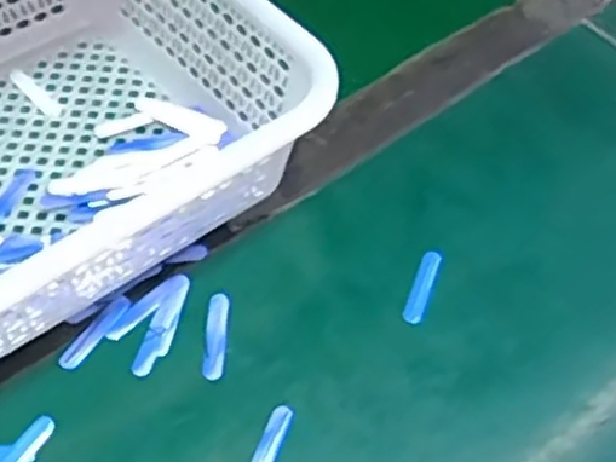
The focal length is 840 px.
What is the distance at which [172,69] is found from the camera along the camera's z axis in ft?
1.867

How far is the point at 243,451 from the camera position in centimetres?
41.5

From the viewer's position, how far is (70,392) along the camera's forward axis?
0.426 m

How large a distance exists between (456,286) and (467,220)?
0.176 ft

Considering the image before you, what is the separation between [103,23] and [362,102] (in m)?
0.185

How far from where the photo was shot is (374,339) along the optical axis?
45.6 centimetres

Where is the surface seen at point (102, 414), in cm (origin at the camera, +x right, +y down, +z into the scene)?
(-10.5, 9.4, 42.1)

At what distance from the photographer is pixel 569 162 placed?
0.560 metres

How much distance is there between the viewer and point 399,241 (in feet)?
1.654

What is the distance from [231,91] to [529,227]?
0.657ft

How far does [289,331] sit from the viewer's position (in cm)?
45.7

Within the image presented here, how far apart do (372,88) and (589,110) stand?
151mm

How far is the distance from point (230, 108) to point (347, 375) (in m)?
0.195

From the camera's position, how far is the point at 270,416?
1.390ft

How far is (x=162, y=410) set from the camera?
425 mm

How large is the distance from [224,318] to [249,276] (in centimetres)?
3.1

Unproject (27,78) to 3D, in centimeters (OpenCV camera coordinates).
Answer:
(-18.3, -9.7, 57.3)

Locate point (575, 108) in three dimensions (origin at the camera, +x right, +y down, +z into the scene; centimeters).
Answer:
(18.3, -8.1, 59.4)
